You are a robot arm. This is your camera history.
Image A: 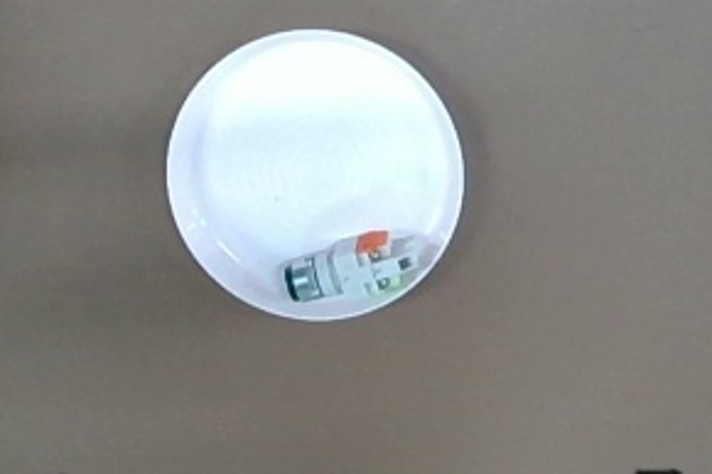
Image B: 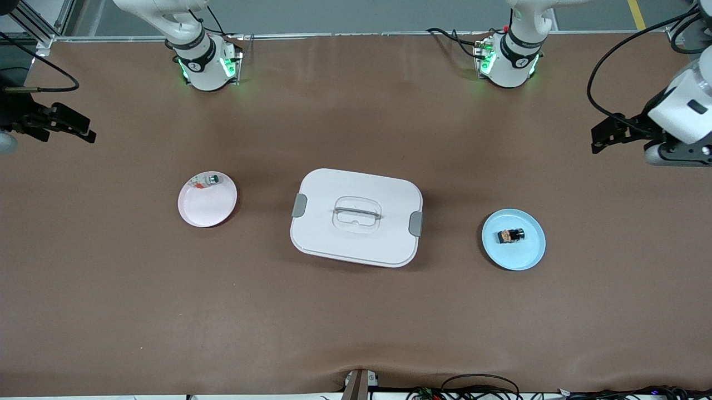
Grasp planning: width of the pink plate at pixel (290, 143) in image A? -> 7 in
